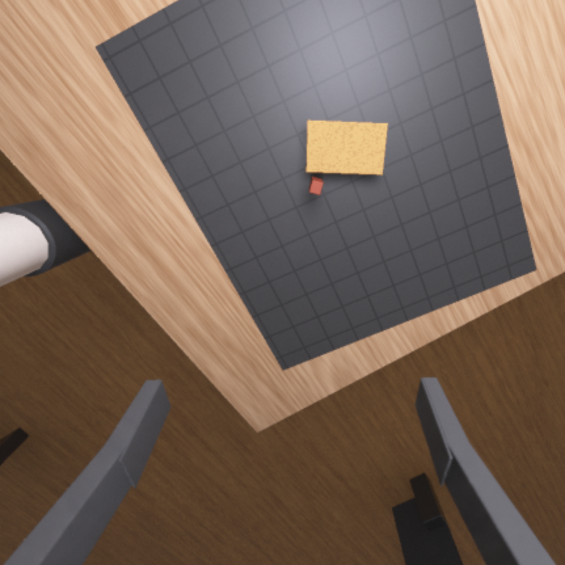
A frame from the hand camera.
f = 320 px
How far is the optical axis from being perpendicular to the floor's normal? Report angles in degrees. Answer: 67
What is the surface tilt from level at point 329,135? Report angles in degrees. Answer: 0
